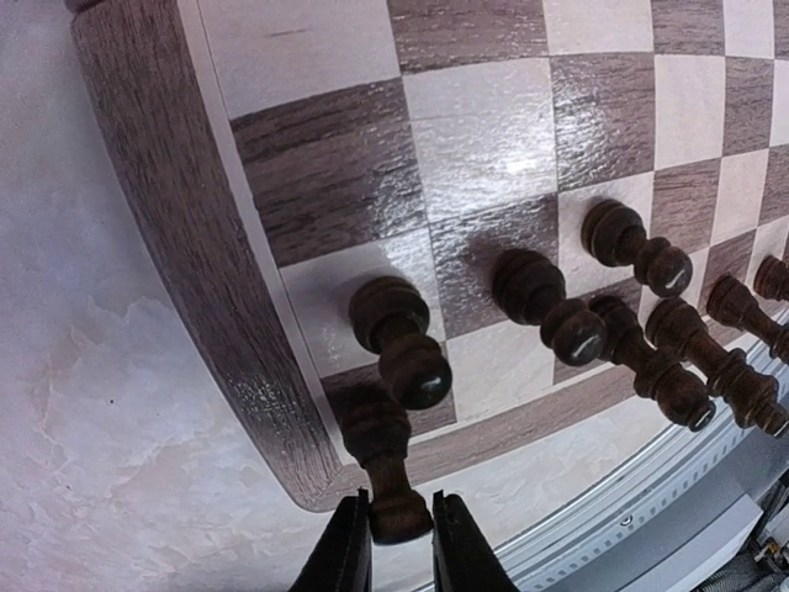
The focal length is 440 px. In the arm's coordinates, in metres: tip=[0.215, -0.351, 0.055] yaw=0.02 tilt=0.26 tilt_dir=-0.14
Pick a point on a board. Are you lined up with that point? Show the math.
Board: at (185, 247)
Spot straight below the gripper: (378, 443)
Gap right in the image ≈ -0.035 m
Gap up in the image ≈ 0.063 m
Image right, in the arm's axes = (cos(yaw), sin(yaw)) = (cos(0.02), sin(0.02)) = (1.000, 0.020)
Image up, in the arm's axes = (-sin(yaw), cos(yaw)) = (-0.020, 1.000)
Move = gap right * image right + gap up * image up = -0.035 * (1.000, 0.020) + 0.063 * (-0.020, 1.000) = (-0.036, 0.062) m
Goal = tip + move = (0.215, -0.351) + (-0.036, 0.062) = (0.179, -0.289) m
Distance to move = sqrt((-0.036)^2 + 0.062^2) = 0.072 m
Lined up (within 0.02 m)? 0.072 >= 0.02, so no
